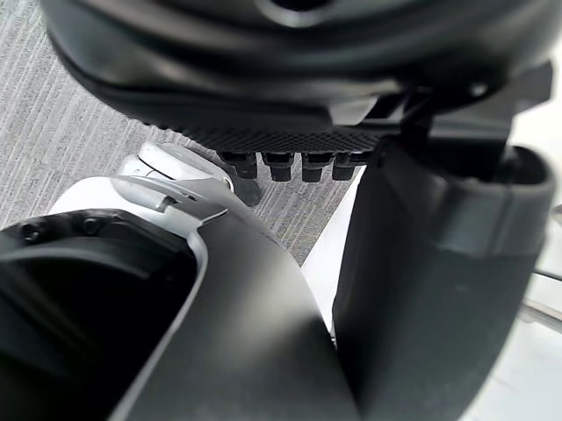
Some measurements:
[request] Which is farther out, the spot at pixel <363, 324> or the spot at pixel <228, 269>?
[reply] the spot at pixel <228, 269>
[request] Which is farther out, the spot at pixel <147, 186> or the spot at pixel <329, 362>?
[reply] the spot at pixel <147, 186>
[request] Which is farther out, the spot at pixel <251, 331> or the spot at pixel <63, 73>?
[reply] the spot at pixel <63, 73>
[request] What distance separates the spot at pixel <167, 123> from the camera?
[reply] roughly 68 mm
